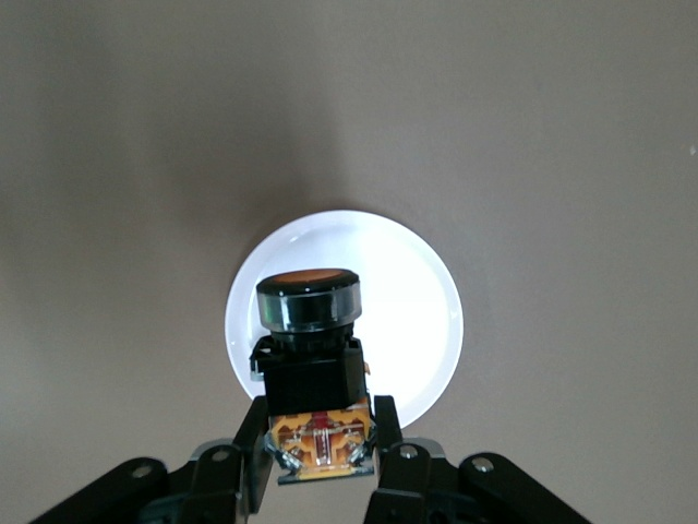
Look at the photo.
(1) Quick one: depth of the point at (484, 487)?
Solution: around 9.9 cm
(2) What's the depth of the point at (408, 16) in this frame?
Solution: around 31.6 cm
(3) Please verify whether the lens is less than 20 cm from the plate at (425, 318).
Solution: no
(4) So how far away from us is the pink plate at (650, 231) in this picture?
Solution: not in view
